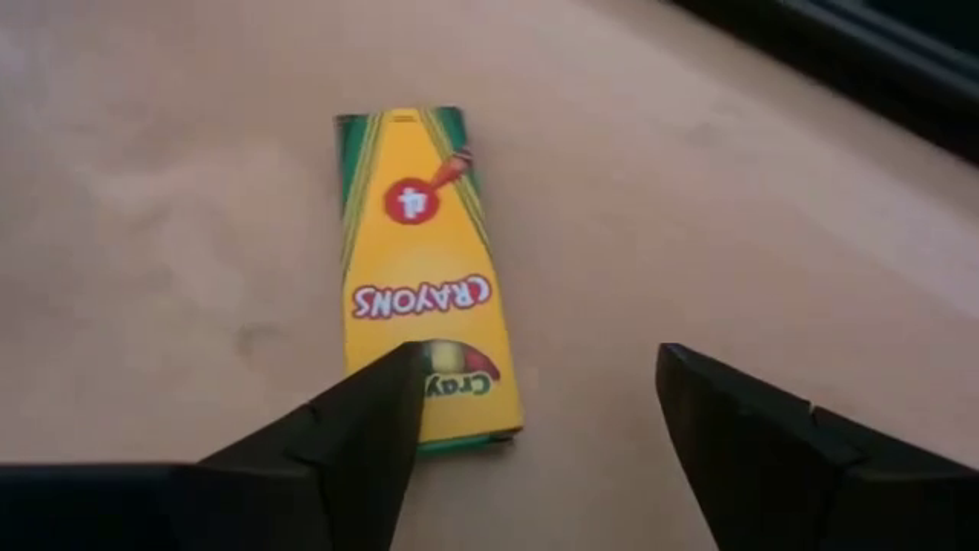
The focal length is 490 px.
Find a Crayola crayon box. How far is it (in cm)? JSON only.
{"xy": [419, 276], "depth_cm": 11.1}
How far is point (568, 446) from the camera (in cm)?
10.8
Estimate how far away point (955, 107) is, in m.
0.163
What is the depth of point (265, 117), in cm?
13.5
